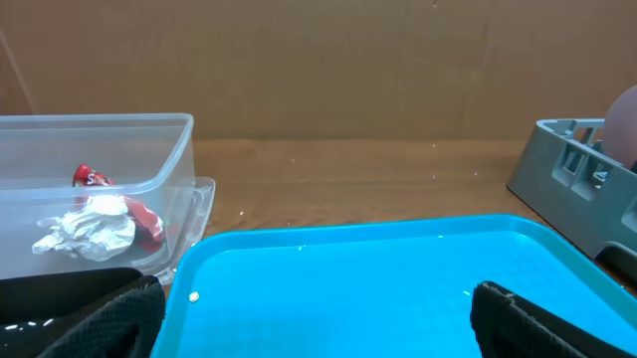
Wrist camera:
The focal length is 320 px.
The left/right displacement of the grey dish rack at column 575, row 185 relative to the tool tip is 30 centimetres right.
Along where the gripper points, the separation between its tips and the grey dish rack at column 575, row 185 is 27 centimetres.
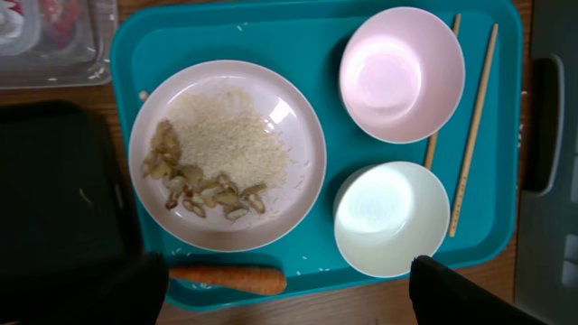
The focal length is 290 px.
The left/right displacement of the small white bowl at column 392, row 203 relative to the tool tip is 12 centimetres right.
Along where the gripper points, the separation between its tips and the round white plate at column 218, row 235 is 17 centimetres.
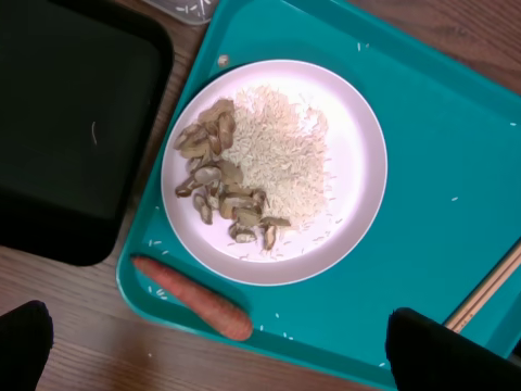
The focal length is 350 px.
The left/right displacement of the black tray at column 3, row 72 relative to the tool tip is 16 centimetres left.
Along where the gripper points, the separation between its tips and the black tray at column 3, row 72 is 20 centimetres.
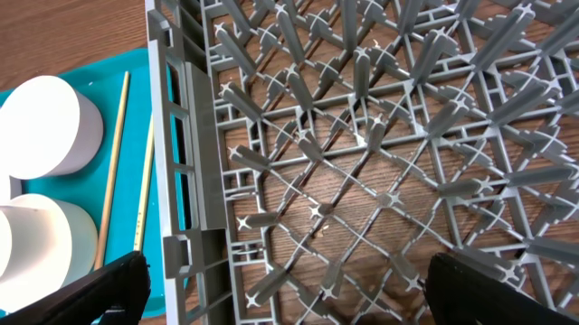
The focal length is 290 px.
The left/right displacement of the grey dish rack at column 529, row 93 relative to the tool tip is 16 centimetres right.
Along where the gripper points, the separation between its tips and the grey dish rack at column 529, row 93 is 12 centimetres.
